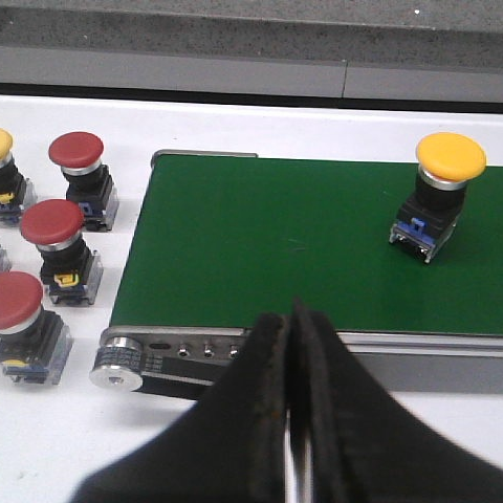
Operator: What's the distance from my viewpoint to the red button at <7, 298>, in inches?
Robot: That's 11.5 inches.
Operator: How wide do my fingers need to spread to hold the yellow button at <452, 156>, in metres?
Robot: 0.036 metres wide.
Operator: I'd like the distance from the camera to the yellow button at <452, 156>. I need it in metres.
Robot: Looks like 0.282 metres.
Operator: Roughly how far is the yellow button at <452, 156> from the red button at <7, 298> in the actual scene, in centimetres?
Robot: roughly 25.9 centimetres
